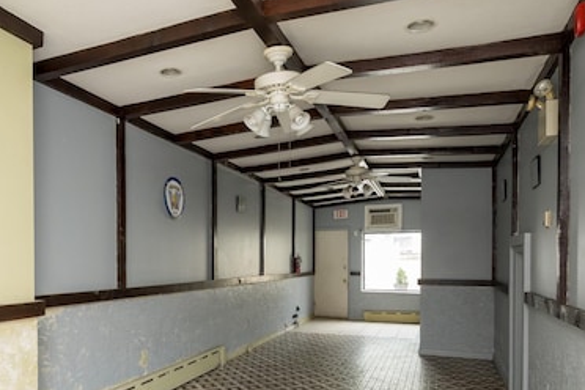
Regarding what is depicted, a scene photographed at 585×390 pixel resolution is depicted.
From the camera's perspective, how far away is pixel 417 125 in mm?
5807

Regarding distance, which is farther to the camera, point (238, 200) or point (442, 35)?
point (238, 200)

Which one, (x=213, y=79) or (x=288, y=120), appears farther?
(x=213, y=79)

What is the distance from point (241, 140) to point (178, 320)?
234 cm

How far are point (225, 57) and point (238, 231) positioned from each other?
417 centimetres

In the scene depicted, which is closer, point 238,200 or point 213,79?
point 213,79

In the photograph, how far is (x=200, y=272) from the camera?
6.10 m

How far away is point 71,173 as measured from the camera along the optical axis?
3.87 metres

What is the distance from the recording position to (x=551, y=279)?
3868 millimetres

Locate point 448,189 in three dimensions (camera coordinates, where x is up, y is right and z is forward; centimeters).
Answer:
(4, 226, 770)

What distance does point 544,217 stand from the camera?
4083mm

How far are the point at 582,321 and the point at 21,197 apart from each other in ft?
10.9

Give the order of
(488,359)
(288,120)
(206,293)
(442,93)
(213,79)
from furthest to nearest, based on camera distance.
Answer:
(488,359)
(206,293)
(442,93)
(213,79)
(288,120)

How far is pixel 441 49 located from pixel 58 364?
3711mm

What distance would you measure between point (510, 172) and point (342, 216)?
19.5ft

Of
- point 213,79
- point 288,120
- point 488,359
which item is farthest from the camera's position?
point 488,359

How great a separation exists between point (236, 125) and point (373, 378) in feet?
11.3

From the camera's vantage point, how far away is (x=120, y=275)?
441cm

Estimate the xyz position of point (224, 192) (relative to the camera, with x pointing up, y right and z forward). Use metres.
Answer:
(0.03, -1.02, 7.01)

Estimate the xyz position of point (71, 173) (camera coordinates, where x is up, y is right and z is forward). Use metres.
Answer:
(0.19, -1.87, 3.87)

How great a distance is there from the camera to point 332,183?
9.50m

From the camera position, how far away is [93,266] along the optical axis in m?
4.05

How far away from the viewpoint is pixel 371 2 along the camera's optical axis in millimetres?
2888
